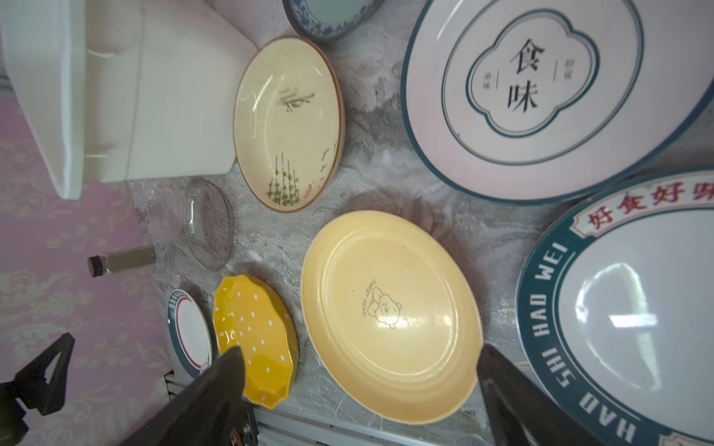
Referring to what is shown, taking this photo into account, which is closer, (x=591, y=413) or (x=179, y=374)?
(x=591, y=413)

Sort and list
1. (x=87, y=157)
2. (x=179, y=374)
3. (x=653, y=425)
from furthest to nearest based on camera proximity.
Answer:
(x=179, y=374), (x=87, y=157), (x=653, y=425)

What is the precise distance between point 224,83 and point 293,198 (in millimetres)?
147

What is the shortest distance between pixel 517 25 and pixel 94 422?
989 millimetres

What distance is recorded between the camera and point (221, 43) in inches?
10.80

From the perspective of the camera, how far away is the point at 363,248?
277 millimetres

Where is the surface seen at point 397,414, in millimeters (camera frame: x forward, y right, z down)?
(254, 39, 188)

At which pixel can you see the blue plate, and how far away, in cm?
[332,15], 26.3 cm

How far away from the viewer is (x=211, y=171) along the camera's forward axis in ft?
1.23

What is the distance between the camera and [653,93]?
0.15 metres

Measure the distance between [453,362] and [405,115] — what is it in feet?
0.72

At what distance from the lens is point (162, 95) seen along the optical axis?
0.807 ft

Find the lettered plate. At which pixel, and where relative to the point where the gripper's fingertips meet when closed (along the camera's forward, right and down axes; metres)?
(618, 309), offset (0.076, 0.178, 0.008)

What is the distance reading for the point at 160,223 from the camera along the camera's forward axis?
22.54 inches

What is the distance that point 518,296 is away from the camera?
0.19 m

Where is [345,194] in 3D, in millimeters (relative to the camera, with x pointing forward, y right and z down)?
(288, -15, -24)

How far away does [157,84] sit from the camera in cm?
23.7

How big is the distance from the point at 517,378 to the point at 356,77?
0.26 m

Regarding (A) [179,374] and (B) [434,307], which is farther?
(A) [179,374]
